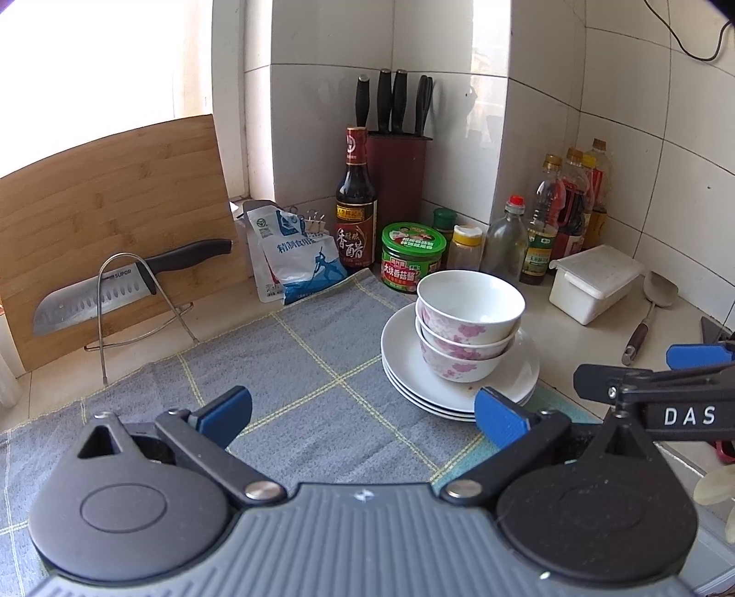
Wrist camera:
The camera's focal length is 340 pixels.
[INFO] the surface at x=69, y=252 distance to camera: 302 millimeters
[INFO] the knife at x=120, y=285 distance from the grey checked cloth at x=276, y=368: 223 millimeters
[INFO] the cutting board at x=106, y=230 distance from viewpoint: 331 millimeters
[INFO] distance camera to the grey checked cloth at x=276, y=368: 394 millimeters
[INFO] the knife at x=120, y=285 depth value: 344 millimeters
[INFO] shallower of the surface at x=358, y=397 and the surface at x=518, y=268: The surface at x=358, y=397
[INFO] the surface at x=452, y=121 depth value: 512 millimeters
[INFO] farther object (the surface at x=147, y=382 | the surface at x=98, y=130): The surface at x=98, y=130
